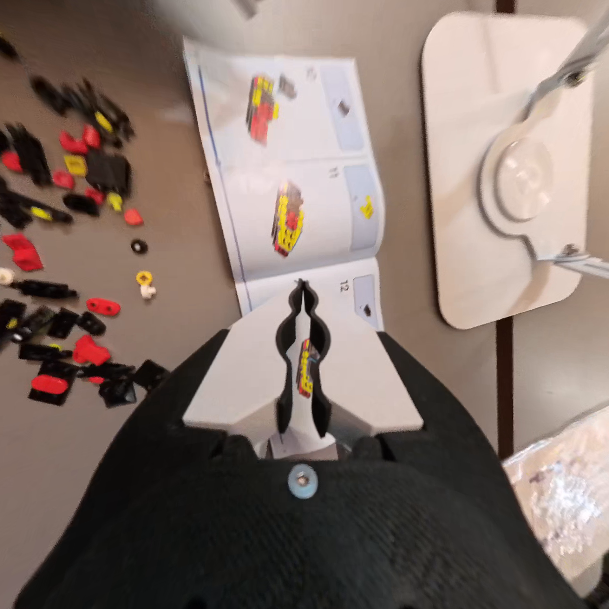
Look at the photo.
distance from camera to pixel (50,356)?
Its depth is about 142 mm.
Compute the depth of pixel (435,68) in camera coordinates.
Around 178 mm.
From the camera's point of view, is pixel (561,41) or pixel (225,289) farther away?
Pixel (561,41) is further.
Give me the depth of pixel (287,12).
Estimated at 152 mm.
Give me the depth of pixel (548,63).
Around 201 mm.
